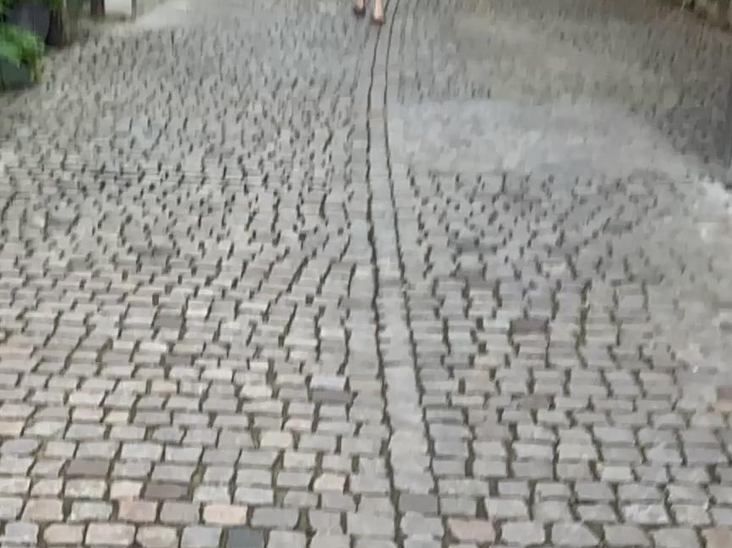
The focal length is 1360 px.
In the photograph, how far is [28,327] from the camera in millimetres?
3968

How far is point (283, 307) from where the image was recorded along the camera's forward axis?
426 cm

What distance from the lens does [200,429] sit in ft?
11.0

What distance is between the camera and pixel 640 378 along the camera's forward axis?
149 inches

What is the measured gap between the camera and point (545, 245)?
4.97 metres

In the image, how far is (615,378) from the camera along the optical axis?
12.4 ft

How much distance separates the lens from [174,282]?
4.43 metres

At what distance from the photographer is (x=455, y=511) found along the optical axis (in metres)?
3.03
